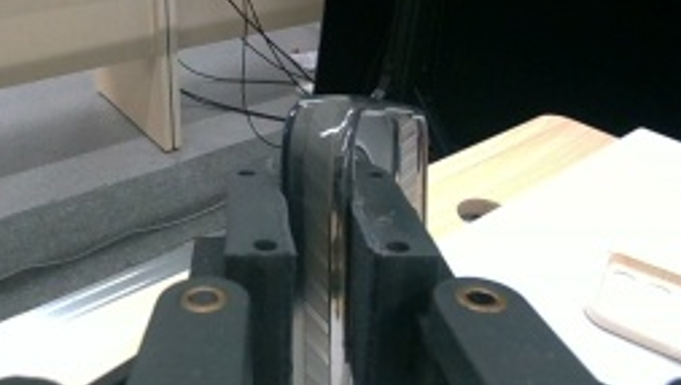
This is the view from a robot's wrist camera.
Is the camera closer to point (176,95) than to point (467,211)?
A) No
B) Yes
A) No
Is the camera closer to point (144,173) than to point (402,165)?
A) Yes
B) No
B) No
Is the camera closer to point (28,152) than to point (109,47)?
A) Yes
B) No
B) No
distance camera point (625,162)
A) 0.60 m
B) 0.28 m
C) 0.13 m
A) 0.60 m
